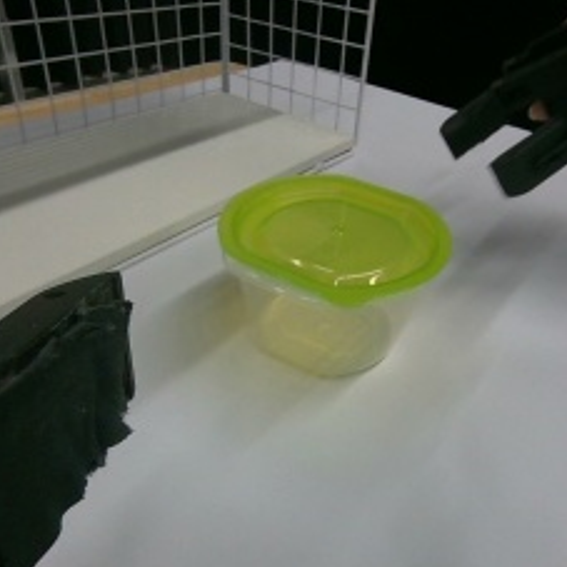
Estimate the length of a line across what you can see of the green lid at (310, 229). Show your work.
Real size ≈ 10.0 cm
Edge pixels: (230, 203), (436, 271)
Size in pixels = √((436 - 230)² + (271 - 203)²) = 217 px
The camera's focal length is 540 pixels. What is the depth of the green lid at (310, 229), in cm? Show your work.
Depth = focal length × real size / size in pixels = 540 × 10.0 / 217 = 24.9 cm
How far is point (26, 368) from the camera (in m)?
0.065
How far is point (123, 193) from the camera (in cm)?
34.7
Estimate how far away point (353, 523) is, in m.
0.198
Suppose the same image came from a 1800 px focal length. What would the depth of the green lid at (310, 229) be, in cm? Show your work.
Depth = focal length × real size / size in pixels = 1800 × 10.0 / 217 = 82.9 cm
